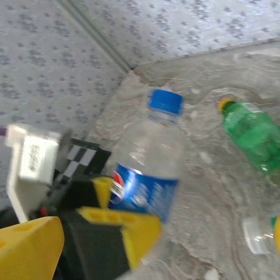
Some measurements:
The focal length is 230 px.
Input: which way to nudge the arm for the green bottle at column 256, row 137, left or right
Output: Aligning the TCP with the green bottle at column 256, row 137 requires a shift to the right.
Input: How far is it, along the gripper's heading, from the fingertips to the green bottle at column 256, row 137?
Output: Moving straight along its axis, the tool tip reaches the level of the green bottle at column 256, row 137 after 7.5 inches.
